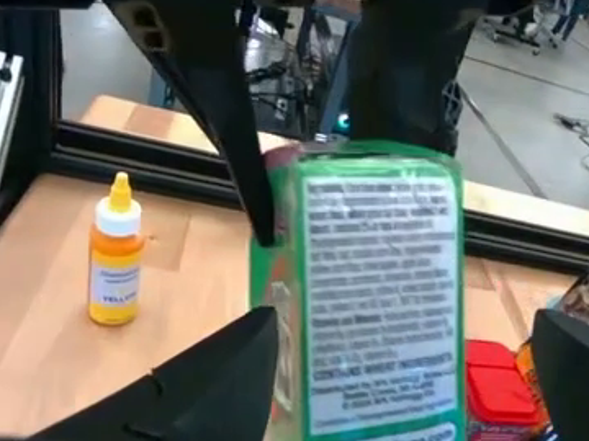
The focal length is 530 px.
Operator: From the TCP, which is closer: the green cereal carton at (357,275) or the bottle?
Robot: The green cereal carton.
